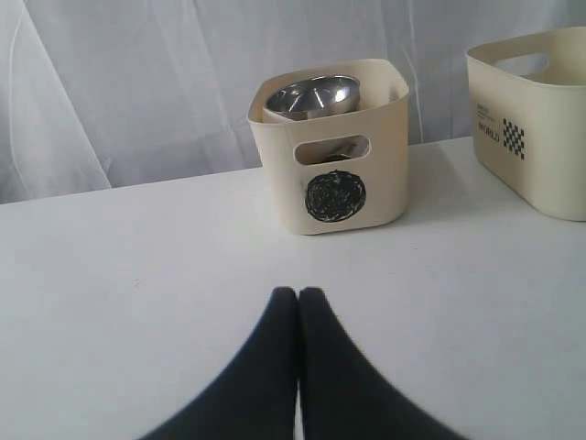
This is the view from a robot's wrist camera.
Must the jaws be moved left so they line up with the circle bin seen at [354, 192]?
no
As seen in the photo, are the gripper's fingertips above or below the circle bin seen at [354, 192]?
below
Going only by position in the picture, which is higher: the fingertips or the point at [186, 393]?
the fingertips
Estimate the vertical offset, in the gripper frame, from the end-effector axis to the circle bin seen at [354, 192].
down 9.1cm
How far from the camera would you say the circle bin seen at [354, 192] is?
48.4cm
